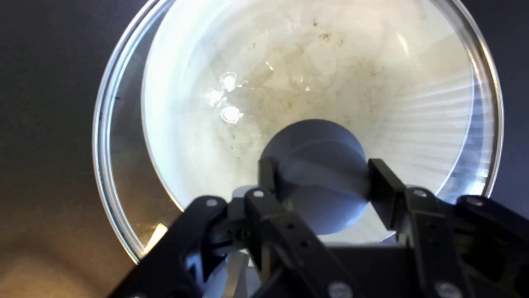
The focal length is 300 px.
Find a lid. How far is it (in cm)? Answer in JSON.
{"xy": [228, 68], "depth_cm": 29.4}
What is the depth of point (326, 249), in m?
0.086
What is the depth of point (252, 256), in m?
0.121
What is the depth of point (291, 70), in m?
0.297
